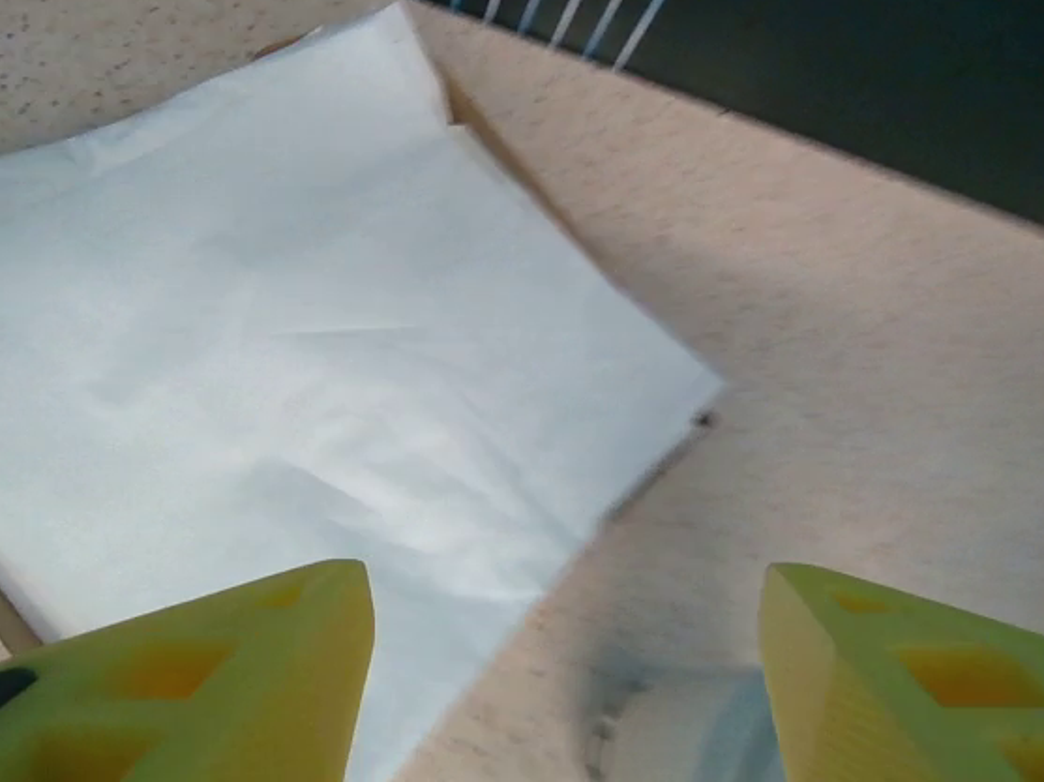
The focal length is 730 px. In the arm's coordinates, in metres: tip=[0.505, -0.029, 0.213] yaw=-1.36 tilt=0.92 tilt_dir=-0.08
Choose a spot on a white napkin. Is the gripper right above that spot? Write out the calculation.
White napkin: pixel (302, 336)
Where the gripper would land: (393, 618)
Offset right in the picture ≈ -0.038 m
Offset up in the picture ≈ 0.088 m
Picture right, in the arm's axes = (cos(yaw), sin(yaw)) = (cos(-1.36), sin(-1.36)) = (0.209, -0.978)
Picture up, in the arm's axes = (-sin(yaw), cos(yaw)) = (0.978, 0.209)
Move = offset right * picture right + offset up * picture up = -0.038 * (0.209, -0.978) + 0.088 * (0.978, 0.209) = (0.078, 0.056) m
Target = tip + move = (0.505, -0.029) + (0.078, 0.056) = (0.583, 0.027) m
Distance to move = sqrt(0.078^2 + 0.056^2) = 0.096 m
Lined up (within 0.02 m)? 0.096 >= 0.02, so no
